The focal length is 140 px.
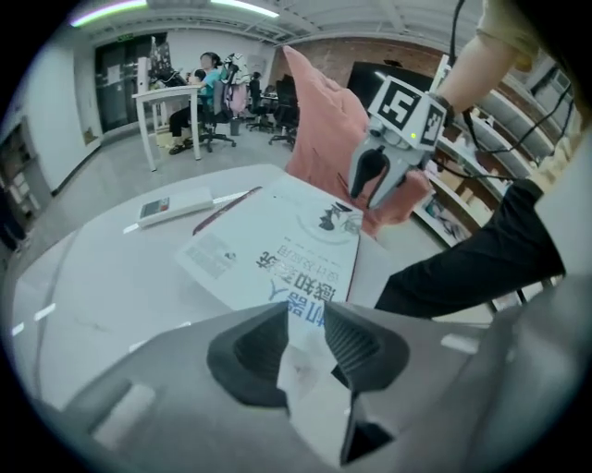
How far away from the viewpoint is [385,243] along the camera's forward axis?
1.089 m

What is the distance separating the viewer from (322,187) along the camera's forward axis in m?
0.535

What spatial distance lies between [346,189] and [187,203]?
45.3 centimetres

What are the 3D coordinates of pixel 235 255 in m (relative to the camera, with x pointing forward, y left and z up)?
(0.165, 0.086, -0.027)

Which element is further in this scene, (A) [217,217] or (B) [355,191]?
(B) [355,191]

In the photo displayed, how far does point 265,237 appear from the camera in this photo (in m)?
0.195

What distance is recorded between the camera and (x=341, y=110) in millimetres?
326

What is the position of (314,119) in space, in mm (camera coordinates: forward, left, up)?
(383, -34, 378)

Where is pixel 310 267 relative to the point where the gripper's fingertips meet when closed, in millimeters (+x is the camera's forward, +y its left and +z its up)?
(74, -1, 9)

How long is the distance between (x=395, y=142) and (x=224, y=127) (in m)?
3.401

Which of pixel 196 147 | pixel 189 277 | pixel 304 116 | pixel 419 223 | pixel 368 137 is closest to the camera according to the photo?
pixel 189 277

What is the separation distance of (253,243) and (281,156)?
6.292 feet

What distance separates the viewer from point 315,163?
1.604ft

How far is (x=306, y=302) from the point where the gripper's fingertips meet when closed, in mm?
53

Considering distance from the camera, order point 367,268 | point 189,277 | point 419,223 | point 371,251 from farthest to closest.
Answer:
point 419,223, point 371,251, point 367,268, point 189,277

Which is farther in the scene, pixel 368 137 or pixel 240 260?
pixel 368 137

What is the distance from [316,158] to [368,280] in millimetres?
438

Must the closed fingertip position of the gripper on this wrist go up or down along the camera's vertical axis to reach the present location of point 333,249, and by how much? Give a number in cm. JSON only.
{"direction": "up", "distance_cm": 2.9}

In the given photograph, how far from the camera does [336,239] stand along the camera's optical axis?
0.230 m

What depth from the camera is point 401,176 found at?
177mm

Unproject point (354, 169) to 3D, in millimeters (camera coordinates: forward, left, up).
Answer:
(225, -89, 114)

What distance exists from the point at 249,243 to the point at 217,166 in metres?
1.510

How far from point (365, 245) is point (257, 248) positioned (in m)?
0.232

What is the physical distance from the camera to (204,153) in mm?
1367

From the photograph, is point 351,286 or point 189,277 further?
point 351,286

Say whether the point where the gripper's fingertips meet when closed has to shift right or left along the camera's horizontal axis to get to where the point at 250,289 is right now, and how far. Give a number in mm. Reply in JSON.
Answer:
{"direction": "left", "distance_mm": 68}

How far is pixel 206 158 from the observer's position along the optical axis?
1.300 meters
